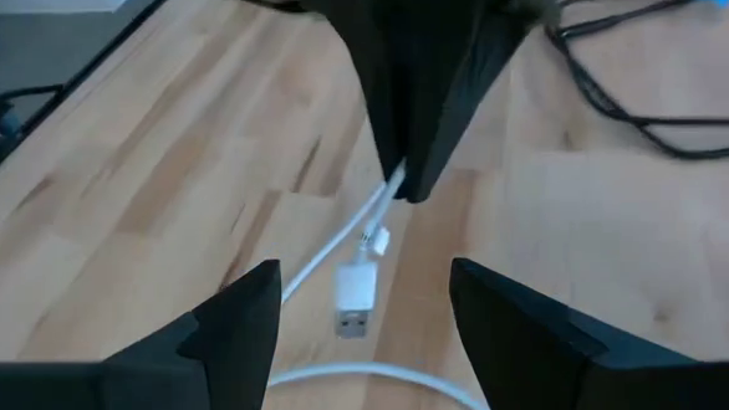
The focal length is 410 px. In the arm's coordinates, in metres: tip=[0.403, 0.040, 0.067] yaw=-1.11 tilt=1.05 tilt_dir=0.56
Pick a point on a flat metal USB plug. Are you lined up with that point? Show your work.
Flat metal USB plug: pixel (353, 318)
Going straight down, the gripper lands at: (387, 369)
Gap right in the image ~ -0.009 m
Gap up in the image ~ 0.007 m
Image right, in the arm's axes = (cos(yaw), sin(yaw)) = (cos(-1.11), sin(-1.11)) = (0.445, -0.896)
Image up, in the arm's axes = (-sin(yaw), cos(yaw)) = (0.896, 0.445)
Move = gap right * image right + gap up * image up = -0.009 * (0.445, -0.896) + 0.007 * (0.896, 0.445) = (0.002, 0.011) m
New position = tip + move = (0.403, 0.040) + (0.002, 0.011) = (0.405, 0.051) m
Distance to move = sqrt(0.002**2 + 0.011**2) = 0.011 m
Lined up (within 0.02 m)? 0.011 < 0.02, so yes
